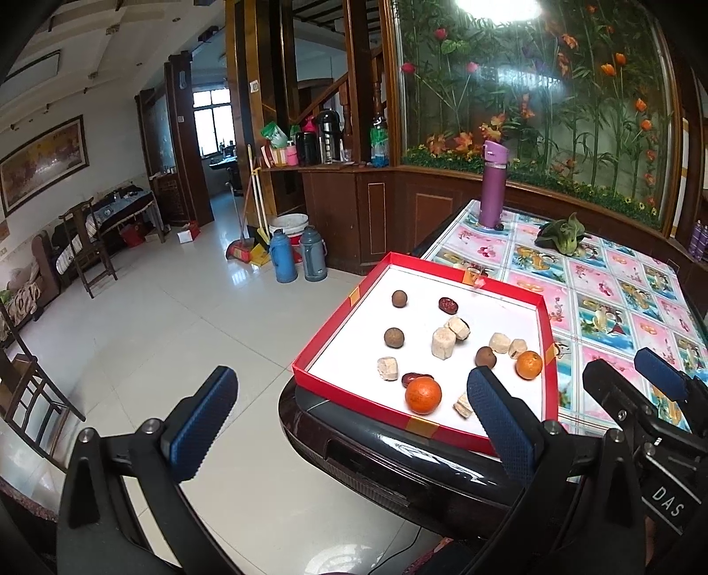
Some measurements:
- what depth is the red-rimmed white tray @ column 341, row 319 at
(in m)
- 0.316 m
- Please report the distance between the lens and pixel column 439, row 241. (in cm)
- 51.5 cm
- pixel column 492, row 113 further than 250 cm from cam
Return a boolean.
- False
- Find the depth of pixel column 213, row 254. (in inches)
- 90.5 in
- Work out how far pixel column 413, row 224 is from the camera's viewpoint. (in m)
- 1.575 m
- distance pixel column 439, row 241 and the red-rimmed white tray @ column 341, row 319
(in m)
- 0.304 m
